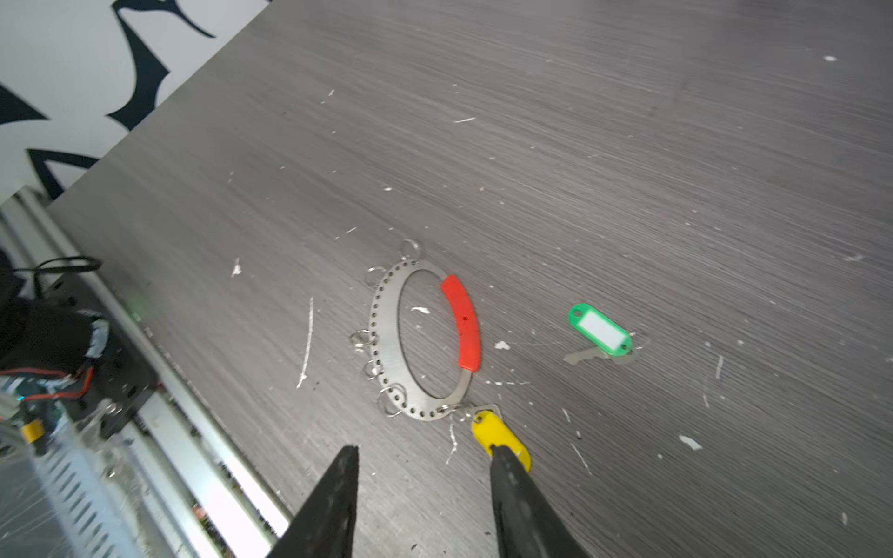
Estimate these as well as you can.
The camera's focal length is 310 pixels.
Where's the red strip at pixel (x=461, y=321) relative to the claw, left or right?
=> From what I can see, right.
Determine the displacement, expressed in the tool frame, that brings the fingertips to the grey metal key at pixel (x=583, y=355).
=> It's 12.5 centimeters right, 6.9 centimeters down and 12.9 centimeters forward.
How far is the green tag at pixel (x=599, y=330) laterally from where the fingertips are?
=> Something like 13.9 centimeters right.
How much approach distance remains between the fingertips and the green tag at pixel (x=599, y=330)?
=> 13.9 centimeters along the approach axis.
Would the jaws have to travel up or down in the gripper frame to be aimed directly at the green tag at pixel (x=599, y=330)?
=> To aim directly at the green tag at pixel (x=599, y=330), the end effector must shift, in its own frame, down.
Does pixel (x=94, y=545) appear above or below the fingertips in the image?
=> Pixel (x=94, y=545) appears below the fingertips in the image.
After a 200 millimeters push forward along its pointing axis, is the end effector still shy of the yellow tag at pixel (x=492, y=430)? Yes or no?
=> No
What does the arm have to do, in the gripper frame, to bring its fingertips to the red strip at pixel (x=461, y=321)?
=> The fingertips will meet the red strip at pixel (x=461, y=321) after a gripper-frame move of 3.3 centimeters right, 6.0 centimeters down and 16.2 centimeters forward.
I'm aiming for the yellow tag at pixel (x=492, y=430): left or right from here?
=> From what I can see, right.
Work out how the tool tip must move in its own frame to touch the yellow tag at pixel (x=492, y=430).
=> Measured from the fingertips in the gripper's own frame, the yellow tag at pixel (x=492, y=430) lies 5.1 centimeters right, 10.9 centimeters down and 9.8 centimeters forward.
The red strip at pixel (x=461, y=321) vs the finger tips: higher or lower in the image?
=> In the image, the red strip at pixel (x=461, y=321) appears higher than the finger tips.
